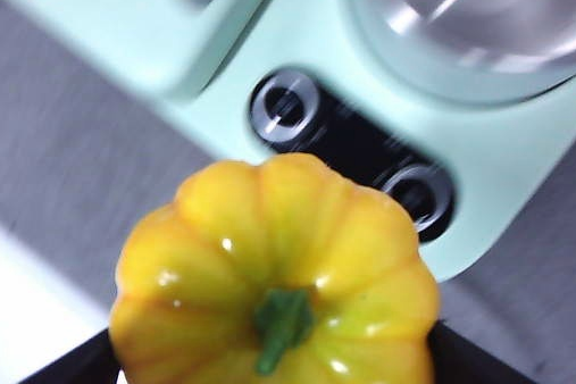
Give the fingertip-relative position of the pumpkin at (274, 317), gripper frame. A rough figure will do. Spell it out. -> Left one millimetre, up eighteen millimetres, back seventeen millimetres.
